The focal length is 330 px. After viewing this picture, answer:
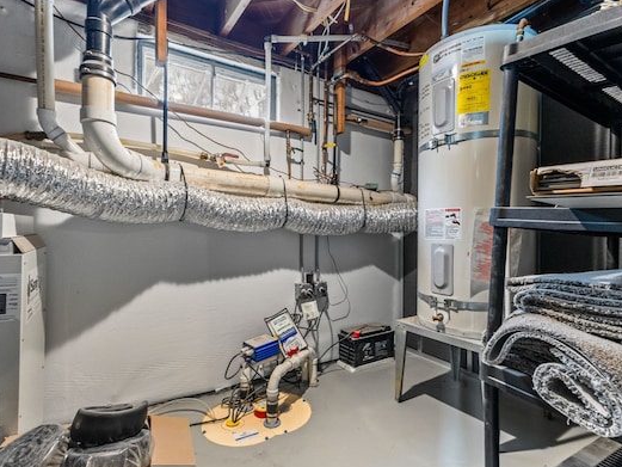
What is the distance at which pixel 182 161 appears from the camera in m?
2.13

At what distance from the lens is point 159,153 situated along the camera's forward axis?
206 centimetres

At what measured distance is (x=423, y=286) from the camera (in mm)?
2058

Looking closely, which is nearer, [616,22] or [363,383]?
[616,22]

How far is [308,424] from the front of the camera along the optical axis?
6.20 ft

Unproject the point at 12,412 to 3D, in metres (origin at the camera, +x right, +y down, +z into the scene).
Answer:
(-1.21, 0.73, 1.30)

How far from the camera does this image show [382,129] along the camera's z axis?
2.98 m

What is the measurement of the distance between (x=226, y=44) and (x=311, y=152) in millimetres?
968

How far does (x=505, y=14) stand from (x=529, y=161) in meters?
0.93

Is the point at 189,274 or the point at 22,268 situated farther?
the point at 189,274

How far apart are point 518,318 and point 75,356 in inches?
84.4

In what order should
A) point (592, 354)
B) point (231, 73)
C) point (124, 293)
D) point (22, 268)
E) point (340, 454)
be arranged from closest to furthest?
point (592, 354) → point (22, 268) → point (340, 454) → point (124, 293) → point (231, 73)

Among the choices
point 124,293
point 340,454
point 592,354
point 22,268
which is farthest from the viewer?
point 124,293

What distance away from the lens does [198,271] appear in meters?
2.19

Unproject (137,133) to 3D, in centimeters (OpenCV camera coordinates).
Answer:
(-108, -62, 201)

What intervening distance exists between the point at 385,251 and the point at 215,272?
5.13 feet

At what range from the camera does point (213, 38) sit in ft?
7.28

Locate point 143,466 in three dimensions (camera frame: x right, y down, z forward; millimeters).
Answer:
(-715, 993, 1385)

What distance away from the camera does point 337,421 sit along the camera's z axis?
193 cm

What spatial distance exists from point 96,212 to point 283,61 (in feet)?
5.77

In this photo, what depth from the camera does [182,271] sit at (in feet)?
7.00

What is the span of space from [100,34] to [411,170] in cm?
248
